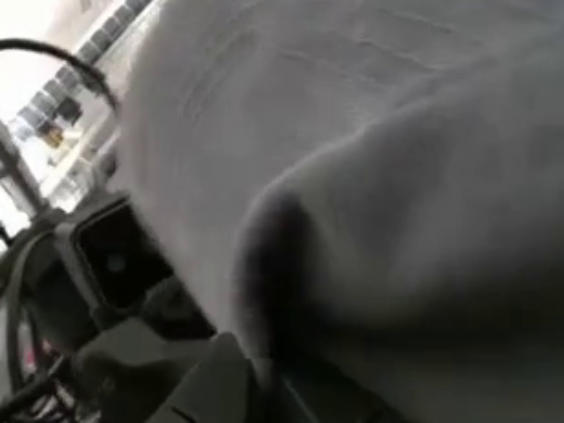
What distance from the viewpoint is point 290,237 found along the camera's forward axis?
0.098 metres

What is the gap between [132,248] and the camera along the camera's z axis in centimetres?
25.9

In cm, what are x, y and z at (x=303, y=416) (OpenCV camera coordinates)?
(0.2, 2.6, 7.4)

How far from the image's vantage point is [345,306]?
10.0 centimetres

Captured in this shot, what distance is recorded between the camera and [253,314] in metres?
0.101

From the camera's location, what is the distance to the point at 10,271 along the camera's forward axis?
0.289 metres

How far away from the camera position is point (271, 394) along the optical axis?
3.41 inches

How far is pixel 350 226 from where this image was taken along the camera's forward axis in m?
0.097

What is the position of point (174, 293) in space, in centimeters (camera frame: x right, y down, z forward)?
(-4.7, 3.6, 25.1)

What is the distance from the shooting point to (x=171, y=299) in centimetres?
24.7

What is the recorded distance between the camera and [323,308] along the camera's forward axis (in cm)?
10.1

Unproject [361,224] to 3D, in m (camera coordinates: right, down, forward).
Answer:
(0.012, 0.002, 0.097)
